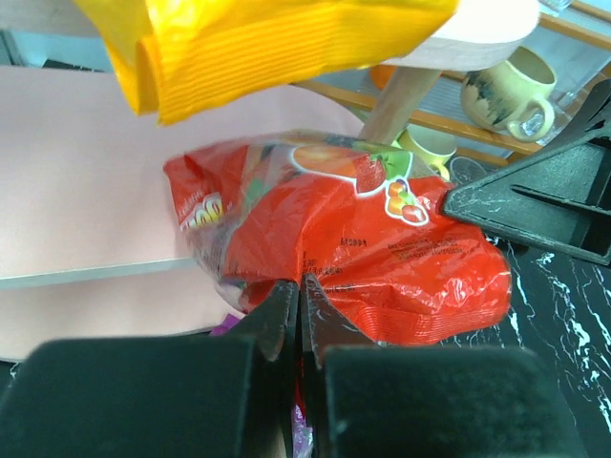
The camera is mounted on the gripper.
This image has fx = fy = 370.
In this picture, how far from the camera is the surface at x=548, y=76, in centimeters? 46.3 cm.
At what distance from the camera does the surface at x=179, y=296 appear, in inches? 15.4 in.
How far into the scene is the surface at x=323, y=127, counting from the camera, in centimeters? 34.6 cm.
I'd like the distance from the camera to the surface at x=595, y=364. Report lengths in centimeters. 3.3 cm.
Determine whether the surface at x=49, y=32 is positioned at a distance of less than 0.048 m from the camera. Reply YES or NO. NO.
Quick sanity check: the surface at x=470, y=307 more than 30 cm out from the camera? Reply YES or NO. NO.
